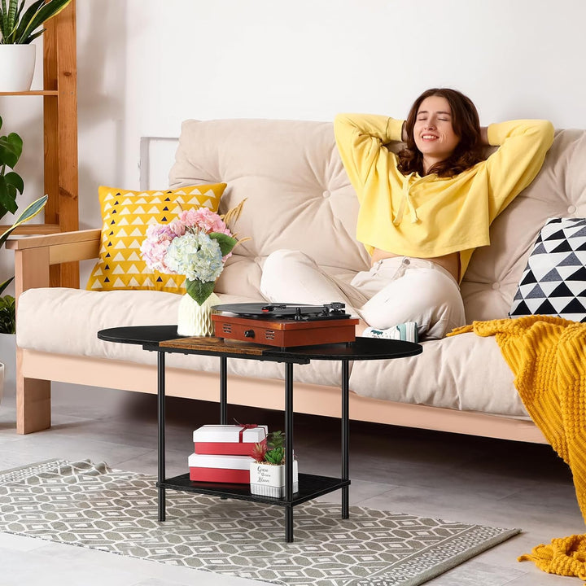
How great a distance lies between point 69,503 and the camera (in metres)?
4.21

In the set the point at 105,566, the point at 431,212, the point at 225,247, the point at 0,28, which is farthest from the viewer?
the point at 0,28

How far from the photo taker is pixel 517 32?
584cm

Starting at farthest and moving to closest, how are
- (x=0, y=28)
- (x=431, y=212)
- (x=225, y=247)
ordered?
1. (x=0, y=28)
2. (x=431, y=212)
3. (x=225, y=247)

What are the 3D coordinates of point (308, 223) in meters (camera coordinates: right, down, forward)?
(0.05, -0.22, 5.64)

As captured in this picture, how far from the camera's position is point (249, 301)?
16.9 ft

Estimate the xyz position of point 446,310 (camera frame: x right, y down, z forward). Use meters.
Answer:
(0.40, 0.05, 4.62)

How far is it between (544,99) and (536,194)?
740mm

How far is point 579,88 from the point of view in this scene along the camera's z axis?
567 cm

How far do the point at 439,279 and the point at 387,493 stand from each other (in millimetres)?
607

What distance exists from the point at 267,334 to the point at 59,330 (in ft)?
5.21

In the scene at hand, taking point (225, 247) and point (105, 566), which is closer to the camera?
point (105, 566)

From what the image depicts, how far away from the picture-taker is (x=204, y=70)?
272 inches

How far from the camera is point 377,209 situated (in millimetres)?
5355

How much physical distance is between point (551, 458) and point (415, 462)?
1.42ft

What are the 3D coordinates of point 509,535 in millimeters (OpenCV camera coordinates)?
(472, 530, 3840)

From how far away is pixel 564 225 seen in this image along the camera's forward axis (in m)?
4.85

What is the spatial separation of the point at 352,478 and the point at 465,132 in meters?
1.26

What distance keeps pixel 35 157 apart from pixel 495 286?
3035 mm

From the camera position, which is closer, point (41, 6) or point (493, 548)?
point (493, 548)

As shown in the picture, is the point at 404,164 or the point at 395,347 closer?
the point at 395,347

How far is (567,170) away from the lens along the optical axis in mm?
5132

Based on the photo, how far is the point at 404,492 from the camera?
444 cm
